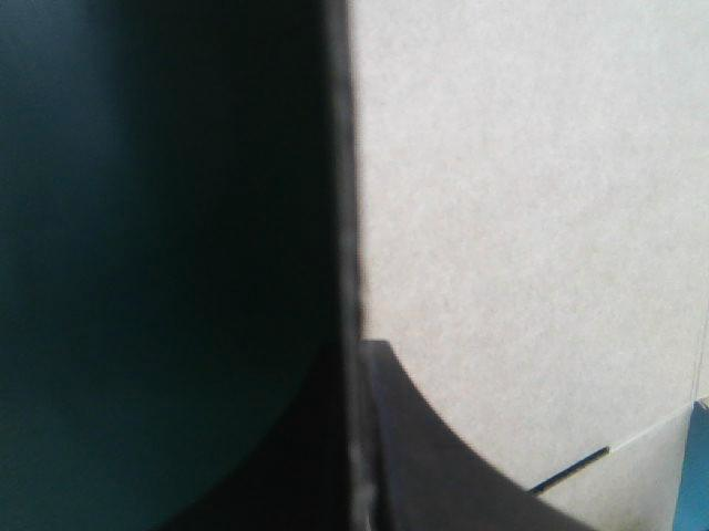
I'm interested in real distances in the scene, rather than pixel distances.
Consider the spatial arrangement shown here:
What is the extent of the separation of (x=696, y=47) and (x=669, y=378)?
0.142 m

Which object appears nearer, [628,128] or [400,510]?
[400,510]

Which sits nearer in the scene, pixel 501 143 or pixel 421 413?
pixel 421 413

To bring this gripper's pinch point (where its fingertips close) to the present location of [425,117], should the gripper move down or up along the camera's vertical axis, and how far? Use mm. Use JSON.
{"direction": "up", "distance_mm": 67}

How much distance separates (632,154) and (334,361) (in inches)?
6.12

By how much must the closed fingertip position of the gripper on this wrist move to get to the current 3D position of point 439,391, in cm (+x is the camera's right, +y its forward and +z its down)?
(2.9, 6.9, 2.1)

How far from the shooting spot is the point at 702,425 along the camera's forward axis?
0.265 metres

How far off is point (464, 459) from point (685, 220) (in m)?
0.199

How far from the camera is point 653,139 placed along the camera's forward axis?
207 millimetres

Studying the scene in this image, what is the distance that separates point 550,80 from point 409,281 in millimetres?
80

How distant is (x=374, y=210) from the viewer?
0.530 feet

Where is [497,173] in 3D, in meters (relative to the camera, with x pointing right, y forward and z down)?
(0.048, 0.179, -0.021)

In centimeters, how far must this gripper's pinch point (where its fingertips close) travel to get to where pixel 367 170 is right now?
6.3

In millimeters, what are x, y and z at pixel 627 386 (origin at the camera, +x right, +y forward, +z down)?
(118, 236, 64)

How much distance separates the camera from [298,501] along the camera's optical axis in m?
0.064

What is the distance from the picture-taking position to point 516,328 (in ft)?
0.652

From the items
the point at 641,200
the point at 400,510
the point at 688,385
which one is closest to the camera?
the point at 400,510

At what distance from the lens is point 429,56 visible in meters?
0.157

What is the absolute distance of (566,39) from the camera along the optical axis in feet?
0.579

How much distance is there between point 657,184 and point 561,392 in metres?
0.089

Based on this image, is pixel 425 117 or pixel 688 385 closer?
pixel 425 117

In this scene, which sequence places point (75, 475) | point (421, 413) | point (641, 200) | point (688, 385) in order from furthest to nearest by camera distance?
point (688, 385) → point (641, 200) → point (75, 475) → point (421, 413)

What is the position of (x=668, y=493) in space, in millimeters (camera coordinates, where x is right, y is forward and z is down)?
(158, 275, 128)

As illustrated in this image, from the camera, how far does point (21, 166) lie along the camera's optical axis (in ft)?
0.379

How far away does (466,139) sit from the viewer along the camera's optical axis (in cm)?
17.0

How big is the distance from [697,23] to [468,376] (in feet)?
0.504

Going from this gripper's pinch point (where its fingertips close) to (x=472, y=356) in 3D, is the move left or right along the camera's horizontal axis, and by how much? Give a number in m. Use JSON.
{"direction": "right", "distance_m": 0.041}
